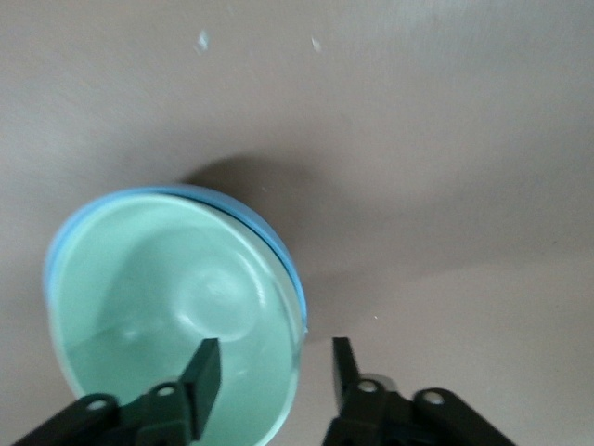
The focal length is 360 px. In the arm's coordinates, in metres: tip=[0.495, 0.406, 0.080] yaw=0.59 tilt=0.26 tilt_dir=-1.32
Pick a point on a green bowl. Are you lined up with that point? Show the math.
Green bowl: pixel (167, 297)
Going straight down, the gripper lands at: (292, 273)
Error right in the picture ≈ -0.072 m
Error up in the picture ≈ -0.003 m
Picture right, in the arm's axes = (cos(yaw), sin(yaw)) = (cos(0.59), sin(0.59)) = (0.831, 0.556)
Picture up, in the arm's axes = (-sin(yaw), cos(yaw)) = (-0.556, 0.831)
Move = error right · picture right + error up · picture up = -0.072 · (0.831, 0.556) + (-0.003) · (-0.556, 0.831) = (-0.058, -0.043) m
Target = tip + move = (0.495, 0.406) + (-0.058, -0.043) = (0.437, 0.363) m
Length of the move = √((-0.058)² + (-0.043)²) = 0.072 m
Lined up (within 0.02 m)? 0.072 ≥ 0.02, so no
